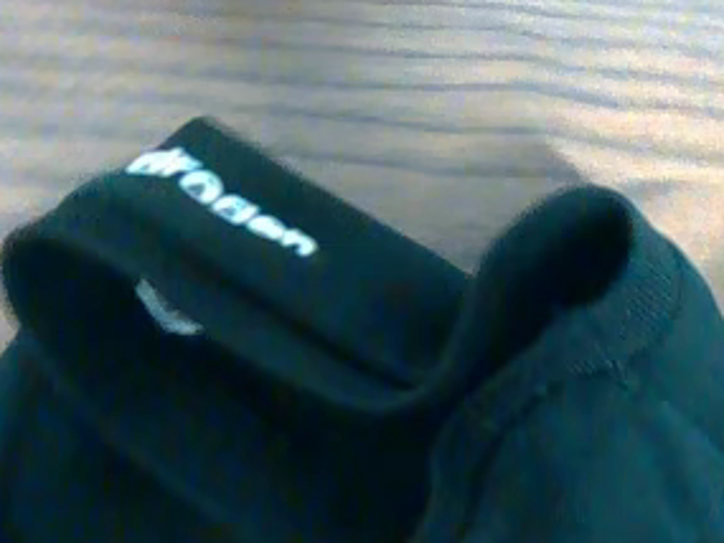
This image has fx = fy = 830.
is the camera less than 300mm away from the point at x=252, y=156
Write 1 for yes and 0 for no.
=> 1
Between the point at x=664, y=194 and the point at x=207, y=287, what's closest to the camera?
=> the point at x=207, y=287
Could you tell me how far apart the point at x=44, y=523 and the point at x=356, y=138 really are?
=> 101mm
Is it the point at x=194, y=511 or the point at x=11, y=191 that's closer to the camera?
=> the point at x=194, y=511
The point at x=356, y=138 vs the point at x=44, y=523: is the first one nearer the camera? Write 1 for yes and 0 for no.
=> 0
